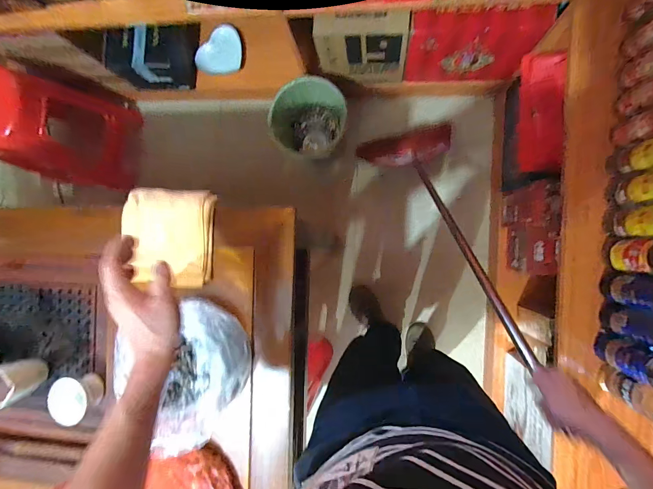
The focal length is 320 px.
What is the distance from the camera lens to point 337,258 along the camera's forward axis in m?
1.347

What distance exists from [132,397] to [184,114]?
1.373 meters

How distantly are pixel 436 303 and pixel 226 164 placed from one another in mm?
1167

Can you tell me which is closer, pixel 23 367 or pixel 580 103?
pixel 23 367

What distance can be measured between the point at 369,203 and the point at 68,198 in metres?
1.526

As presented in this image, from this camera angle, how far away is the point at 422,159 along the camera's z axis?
1159 mm

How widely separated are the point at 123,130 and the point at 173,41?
0.453 m

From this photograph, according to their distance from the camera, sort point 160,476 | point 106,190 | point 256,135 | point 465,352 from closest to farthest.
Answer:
point 160,476
point 465,352
point 256,135
point 106,190

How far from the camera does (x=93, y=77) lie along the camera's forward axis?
1246mm

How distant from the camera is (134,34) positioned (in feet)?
3.903

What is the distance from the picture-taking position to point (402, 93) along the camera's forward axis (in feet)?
4.042

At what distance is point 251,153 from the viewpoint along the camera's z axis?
5.248 feet

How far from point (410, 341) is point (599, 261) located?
70.4 cm

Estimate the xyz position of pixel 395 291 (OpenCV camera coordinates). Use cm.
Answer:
(27.8, 19.1, 130.2)

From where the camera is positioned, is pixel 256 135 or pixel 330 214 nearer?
pixel 330 214

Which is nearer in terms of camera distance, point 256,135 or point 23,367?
point 23,367

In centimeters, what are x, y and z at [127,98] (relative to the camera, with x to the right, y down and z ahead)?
(-85.3, -62.4, 138.0)

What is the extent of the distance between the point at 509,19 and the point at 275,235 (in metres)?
1.068

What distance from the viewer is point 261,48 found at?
136.2cm

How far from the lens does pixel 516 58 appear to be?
1084 millimetres

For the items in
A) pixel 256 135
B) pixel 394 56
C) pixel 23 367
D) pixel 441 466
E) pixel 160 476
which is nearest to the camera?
pixel 441 466

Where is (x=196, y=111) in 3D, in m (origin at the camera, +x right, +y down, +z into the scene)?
(-0.576, -0.589, 1.430)

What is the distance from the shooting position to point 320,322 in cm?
132.3
